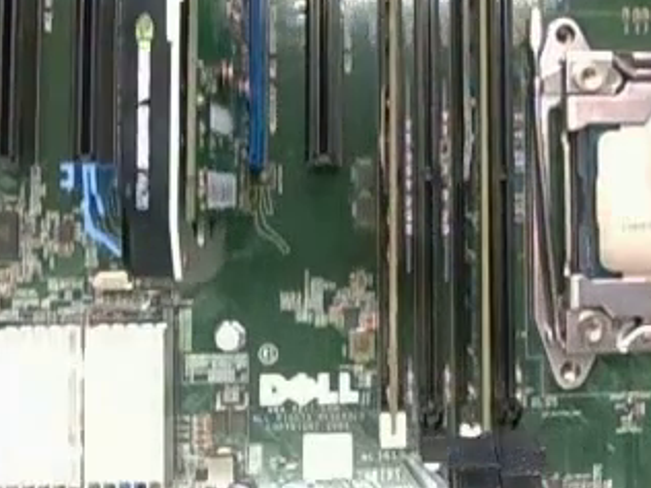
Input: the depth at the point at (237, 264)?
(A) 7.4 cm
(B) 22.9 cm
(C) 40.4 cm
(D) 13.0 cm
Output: (B)
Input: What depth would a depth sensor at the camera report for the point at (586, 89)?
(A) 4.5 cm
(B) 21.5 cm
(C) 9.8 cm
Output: (B)
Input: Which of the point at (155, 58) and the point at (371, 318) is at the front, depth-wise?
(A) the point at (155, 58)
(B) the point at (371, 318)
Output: (A)
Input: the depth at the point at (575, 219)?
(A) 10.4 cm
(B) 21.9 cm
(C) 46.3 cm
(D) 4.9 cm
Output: (B)
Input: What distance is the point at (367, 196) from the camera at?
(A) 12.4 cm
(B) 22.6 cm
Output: (B)
